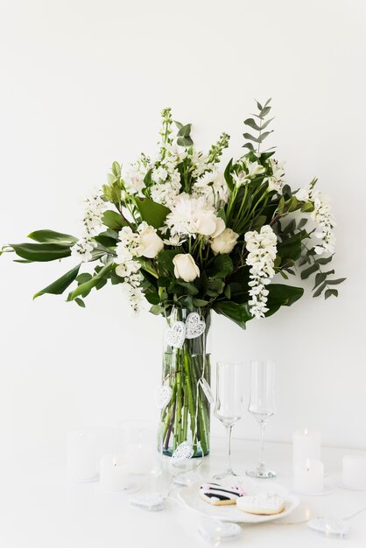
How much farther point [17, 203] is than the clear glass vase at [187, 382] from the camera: 0.5 m.
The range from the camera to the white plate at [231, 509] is 1.5 m.
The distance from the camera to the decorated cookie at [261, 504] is 1.5 m.
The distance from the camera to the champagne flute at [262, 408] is 1.7 m.
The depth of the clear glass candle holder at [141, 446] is 1.8 m.
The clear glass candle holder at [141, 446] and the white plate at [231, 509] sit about 0.3 m from each other.
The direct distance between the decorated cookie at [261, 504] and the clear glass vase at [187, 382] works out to 0.4 m.
